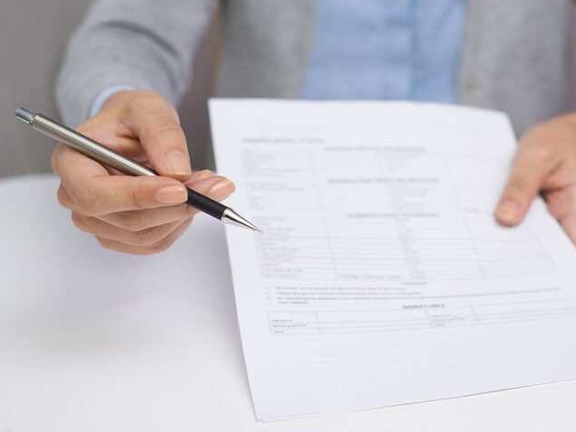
Measured from the camera, the white paper document at (398, 262) is 18.8 inches away.
The estimated depth of pixel (268, 173) from the camera is 20.0 inches.
From the lens, pixel (312, 188) is about 20.0 inches away.
